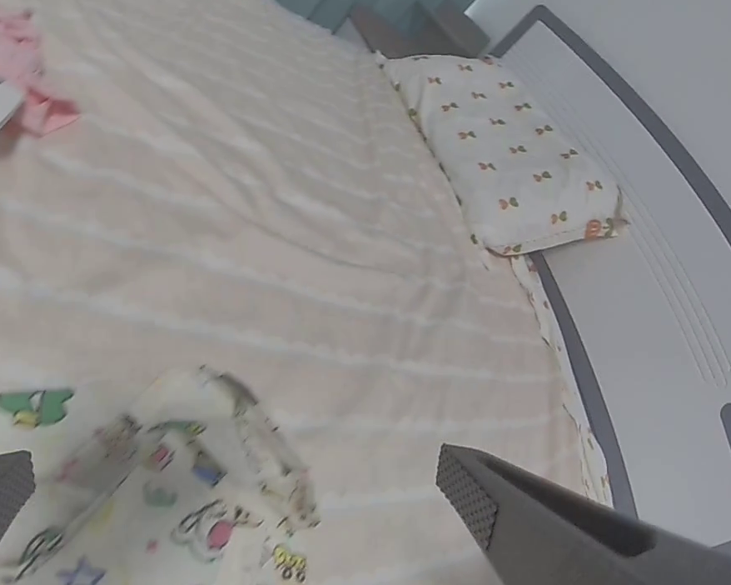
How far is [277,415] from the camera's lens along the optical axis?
38.5 cm

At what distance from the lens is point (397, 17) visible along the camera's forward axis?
1505mm

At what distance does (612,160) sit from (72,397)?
46.78 inches

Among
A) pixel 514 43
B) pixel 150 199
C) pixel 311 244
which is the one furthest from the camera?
pixel 514 43

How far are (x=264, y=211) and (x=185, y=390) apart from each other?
0.264 metres

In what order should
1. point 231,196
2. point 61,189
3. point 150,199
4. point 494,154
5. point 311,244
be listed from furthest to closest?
point 494,154 → point 311,244 → point 231,196 → point 150,199 → point 61,189

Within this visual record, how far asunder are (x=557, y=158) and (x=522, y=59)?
0.463 meters

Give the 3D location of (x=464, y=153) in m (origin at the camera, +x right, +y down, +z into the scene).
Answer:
(0.233, -0.306, 0.973)

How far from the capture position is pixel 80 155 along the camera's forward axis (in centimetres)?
35.9

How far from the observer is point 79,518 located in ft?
0.602

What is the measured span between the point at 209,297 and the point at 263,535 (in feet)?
0.710

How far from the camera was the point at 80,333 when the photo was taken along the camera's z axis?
0.285 meters

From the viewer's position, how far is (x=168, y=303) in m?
0.357

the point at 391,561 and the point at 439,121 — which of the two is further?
the point at 439,121

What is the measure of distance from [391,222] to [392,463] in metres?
0.380

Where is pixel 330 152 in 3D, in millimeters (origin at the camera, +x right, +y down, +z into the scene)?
(-52, -233, 703)

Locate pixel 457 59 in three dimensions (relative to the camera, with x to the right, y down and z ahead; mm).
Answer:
(294, -651, 1165)

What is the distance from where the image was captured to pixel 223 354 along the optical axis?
37.6cm

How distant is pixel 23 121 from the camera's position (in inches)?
12.06

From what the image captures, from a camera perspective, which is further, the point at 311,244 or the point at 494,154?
the point at 494,154

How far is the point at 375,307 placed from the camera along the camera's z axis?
56.7 cm

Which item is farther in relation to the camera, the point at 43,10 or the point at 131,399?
the point at 43,10

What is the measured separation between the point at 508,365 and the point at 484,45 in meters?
1.098
